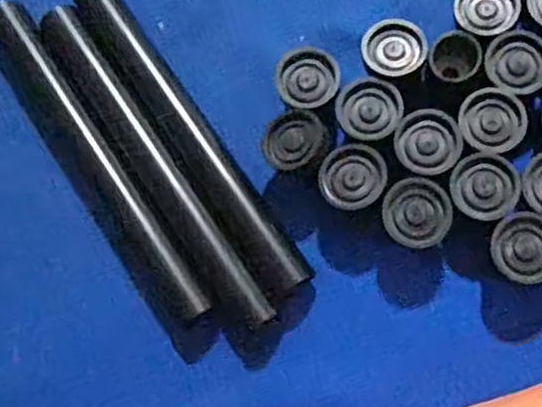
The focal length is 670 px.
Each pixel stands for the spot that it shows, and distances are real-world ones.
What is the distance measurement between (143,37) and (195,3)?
4.2cm

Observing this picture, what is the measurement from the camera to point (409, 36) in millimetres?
359

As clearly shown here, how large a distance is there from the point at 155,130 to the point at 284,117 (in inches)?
3.06

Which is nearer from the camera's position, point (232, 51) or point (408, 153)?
point (408, 153)

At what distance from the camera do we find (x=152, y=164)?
15.02 inches

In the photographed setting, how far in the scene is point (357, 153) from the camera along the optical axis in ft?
1.148

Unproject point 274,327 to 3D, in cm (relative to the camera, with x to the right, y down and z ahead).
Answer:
(0.3, 6.6, 36.5)

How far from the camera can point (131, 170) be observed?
0.382 metres

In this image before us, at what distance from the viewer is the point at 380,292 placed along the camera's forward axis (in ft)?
1.193

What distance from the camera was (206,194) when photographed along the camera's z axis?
14.72 inches

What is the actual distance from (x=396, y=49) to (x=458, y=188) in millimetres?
84

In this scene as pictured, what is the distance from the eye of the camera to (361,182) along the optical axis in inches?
13.59

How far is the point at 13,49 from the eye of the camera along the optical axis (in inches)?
16.02

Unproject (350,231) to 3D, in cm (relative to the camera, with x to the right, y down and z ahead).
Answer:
(4.5, 1.5, 36.6)

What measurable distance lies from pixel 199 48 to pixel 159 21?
0.030 meters

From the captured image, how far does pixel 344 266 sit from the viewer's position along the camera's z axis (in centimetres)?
36.6

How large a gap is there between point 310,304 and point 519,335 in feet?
0.372

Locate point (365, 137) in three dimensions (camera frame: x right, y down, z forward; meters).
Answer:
(0.051, -0.035, 0.351)

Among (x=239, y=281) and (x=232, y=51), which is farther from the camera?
(x=232, y=51)
